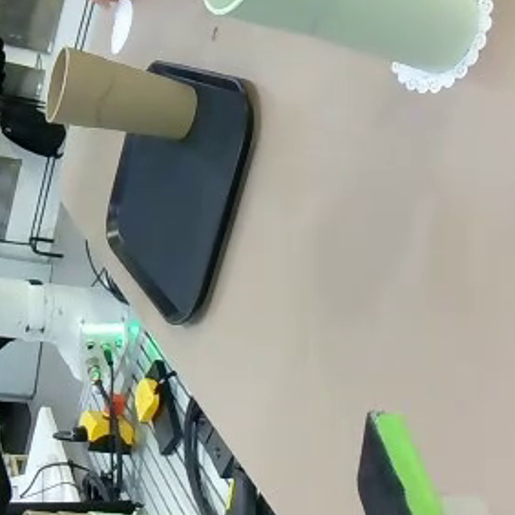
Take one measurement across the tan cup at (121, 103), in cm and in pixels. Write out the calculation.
Physical span ≈ 6.9 cm
Opposite edges: (118, 127), (126, 66)
Span in pixels = sqrt((126 - 118)^2 + (127 - 66)^2) = 62 px
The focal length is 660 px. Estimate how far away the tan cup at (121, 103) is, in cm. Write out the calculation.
Depth = focal length * physical span / span in pixels = 660 * 6.9 / 62 = 73.5 cm
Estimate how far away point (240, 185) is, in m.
0.629
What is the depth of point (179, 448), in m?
0.988
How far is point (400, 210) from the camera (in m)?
0.424
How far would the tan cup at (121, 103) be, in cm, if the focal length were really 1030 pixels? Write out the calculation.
Depth = focal length * physical span / span in pixels = 1030 * 6.9 / 62 = 114.6 cm
